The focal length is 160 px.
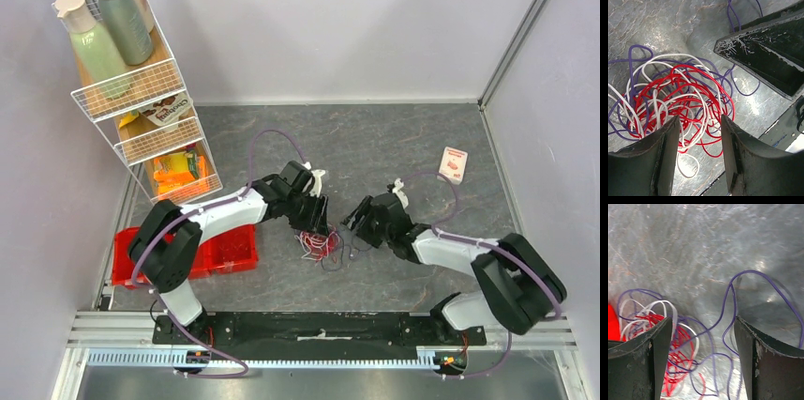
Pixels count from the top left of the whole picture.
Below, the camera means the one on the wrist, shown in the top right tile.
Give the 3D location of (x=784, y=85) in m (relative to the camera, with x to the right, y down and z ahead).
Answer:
(0.063, -0.010, 0.130)

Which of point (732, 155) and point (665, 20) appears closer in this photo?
point (732, 155)

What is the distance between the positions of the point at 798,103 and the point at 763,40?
277 mm

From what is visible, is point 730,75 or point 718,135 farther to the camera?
point 718,135

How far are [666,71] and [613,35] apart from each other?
59 mm

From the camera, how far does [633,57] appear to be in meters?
0.15

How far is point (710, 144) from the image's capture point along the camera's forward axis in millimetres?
238

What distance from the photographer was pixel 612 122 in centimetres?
16.3

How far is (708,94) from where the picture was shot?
177 mm

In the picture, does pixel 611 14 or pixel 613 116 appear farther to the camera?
pixel 613 116

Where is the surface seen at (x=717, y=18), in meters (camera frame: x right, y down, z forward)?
(0.013, -0.090, 0.182)

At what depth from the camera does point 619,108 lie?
0.523ft

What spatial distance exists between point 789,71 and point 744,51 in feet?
0.13

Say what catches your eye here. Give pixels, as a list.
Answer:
- cables (671, 95)

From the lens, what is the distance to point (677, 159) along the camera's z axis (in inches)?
8.87

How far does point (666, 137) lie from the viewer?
93mm

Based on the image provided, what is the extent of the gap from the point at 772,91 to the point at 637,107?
0.23 m

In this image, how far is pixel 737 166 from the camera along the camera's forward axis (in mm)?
81
